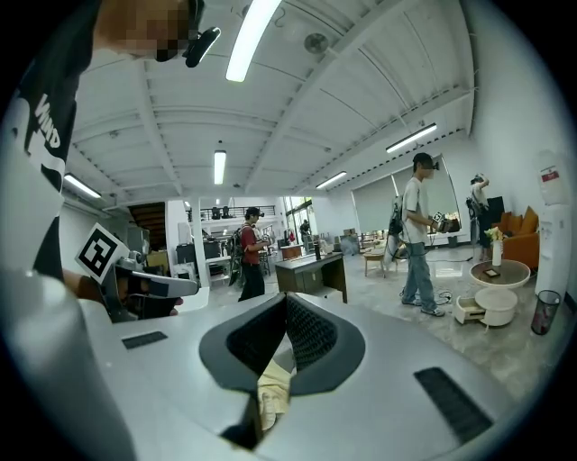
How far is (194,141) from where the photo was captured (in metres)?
1.849

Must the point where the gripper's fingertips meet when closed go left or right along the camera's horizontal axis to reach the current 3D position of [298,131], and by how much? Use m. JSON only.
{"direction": "right", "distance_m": 0.199}

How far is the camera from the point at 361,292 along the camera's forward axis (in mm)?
1917

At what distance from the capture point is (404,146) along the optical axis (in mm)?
2638

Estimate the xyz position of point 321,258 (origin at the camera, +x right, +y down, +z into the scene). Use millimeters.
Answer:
(387, 364, 1548)

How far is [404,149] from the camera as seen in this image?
110.81 inches

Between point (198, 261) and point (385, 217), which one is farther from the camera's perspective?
point (385, 217)

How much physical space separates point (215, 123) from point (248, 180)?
204.3cm

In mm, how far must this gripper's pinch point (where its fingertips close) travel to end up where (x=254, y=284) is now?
1831

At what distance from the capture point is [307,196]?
4.983m

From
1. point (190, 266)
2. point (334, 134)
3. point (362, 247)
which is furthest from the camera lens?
point (362, 247)

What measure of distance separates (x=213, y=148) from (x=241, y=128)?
28.10 inches

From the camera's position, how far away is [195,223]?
137.11 inches

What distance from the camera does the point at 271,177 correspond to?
12.814 feet

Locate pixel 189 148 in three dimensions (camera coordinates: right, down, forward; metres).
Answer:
(-1.801, -1.461, 1.962)

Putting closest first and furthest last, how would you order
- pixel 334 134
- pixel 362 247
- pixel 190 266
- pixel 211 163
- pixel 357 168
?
1. pixel 334 134
2. pixel 211 163
3. pixel 190 266
4. pixel 357 168
5. pixel 362 247

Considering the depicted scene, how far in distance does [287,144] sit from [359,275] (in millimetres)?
3118

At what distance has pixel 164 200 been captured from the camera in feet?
10.462

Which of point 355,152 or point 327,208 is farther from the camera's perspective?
point 327,208

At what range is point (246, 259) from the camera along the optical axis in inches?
67.75

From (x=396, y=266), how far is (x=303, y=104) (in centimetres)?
352.9

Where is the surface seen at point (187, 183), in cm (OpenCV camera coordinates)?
(-272.0, -121.2, 311.7)

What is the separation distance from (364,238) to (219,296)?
192.97 inches

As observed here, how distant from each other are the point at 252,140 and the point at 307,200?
10.851 feet

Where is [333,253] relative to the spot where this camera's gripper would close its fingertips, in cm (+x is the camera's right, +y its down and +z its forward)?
(60.6, 29.1, 165.1)

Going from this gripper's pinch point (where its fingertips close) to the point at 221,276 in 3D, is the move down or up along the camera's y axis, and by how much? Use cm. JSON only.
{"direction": "down", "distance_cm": 133.6}

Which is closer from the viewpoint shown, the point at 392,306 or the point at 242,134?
the point at 392,306
